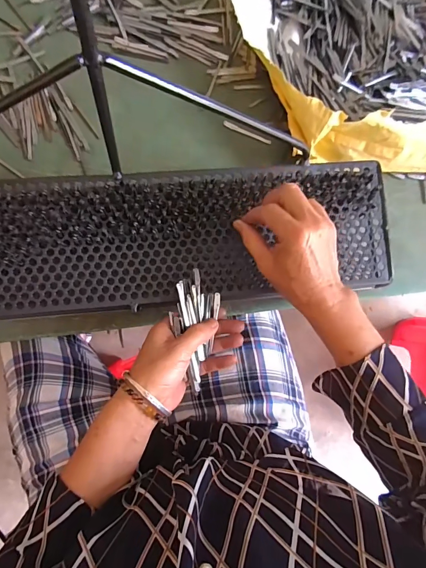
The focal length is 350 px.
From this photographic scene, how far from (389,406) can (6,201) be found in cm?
43.0

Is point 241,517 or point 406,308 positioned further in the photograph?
point 406,308

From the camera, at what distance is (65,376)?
0.475 m

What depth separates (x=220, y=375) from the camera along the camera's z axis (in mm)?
475

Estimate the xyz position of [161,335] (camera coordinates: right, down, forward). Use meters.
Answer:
(-0.053, 0.054, 0.340)

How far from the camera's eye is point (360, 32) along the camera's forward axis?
51.8 cm

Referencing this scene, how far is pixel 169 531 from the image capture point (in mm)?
246

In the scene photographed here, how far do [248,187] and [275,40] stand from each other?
0.233 m

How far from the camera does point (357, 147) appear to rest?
480mm

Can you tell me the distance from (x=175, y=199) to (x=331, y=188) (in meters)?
0.180

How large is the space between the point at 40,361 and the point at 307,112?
47.5 centimetres

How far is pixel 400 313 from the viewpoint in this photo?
3.901 ft

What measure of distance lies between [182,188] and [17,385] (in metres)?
0.359

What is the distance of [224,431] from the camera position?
0.402 meters

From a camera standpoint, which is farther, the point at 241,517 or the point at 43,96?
the point at 43,96

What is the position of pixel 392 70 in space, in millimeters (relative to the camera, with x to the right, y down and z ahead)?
(234, -273, 507)

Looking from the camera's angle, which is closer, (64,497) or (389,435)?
(64,497)

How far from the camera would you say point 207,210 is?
1.289 ft

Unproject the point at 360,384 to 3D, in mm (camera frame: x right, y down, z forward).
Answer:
(142, 99, 332)

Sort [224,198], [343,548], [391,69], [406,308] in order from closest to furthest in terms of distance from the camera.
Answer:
[343,548] → [224,198] → [391,69] → [406,308]

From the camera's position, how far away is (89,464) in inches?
11.28

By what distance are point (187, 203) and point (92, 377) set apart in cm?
29.6

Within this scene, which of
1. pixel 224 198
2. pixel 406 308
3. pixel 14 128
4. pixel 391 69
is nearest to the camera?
pixel 224 198
